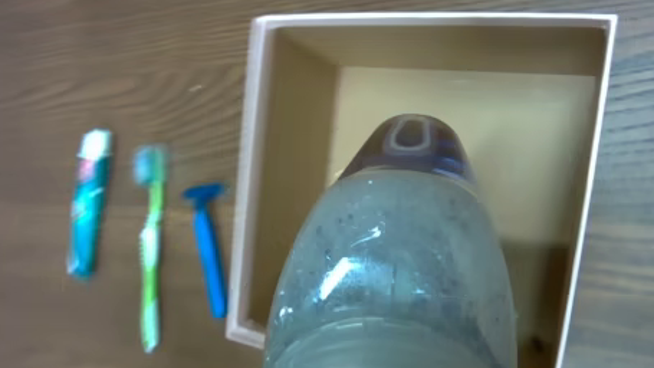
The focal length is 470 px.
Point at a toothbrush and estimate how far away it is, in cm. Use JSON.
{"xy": [150, 161], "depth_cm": 42.2}
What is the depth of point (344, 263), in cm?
8.3
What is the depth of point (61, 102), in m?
0.482
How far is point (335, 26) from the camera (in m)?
0.279
